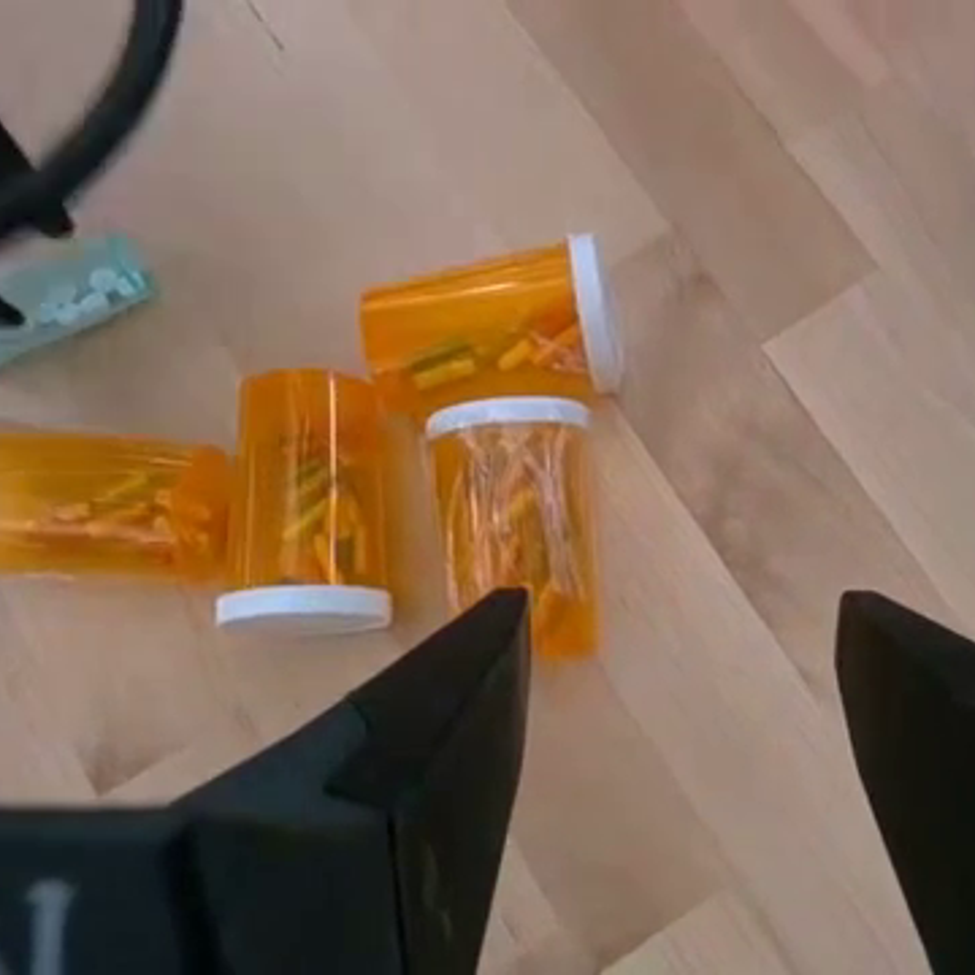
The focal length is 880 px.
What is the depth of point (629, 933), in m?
0.24
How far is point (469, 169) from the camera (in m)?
0.28
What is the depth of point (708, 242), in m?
0.28
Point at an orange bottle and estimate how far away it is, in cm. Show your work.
Pixel: (307, 586)
Edge pixels: (234, 501), (383, 501)
Apparent size = 383 - 234 = 149 px
Real size: about 3.9 cm
Depth = focal length * real size / apparent size = 880 * 3.9 / 149 = 23.0 cm
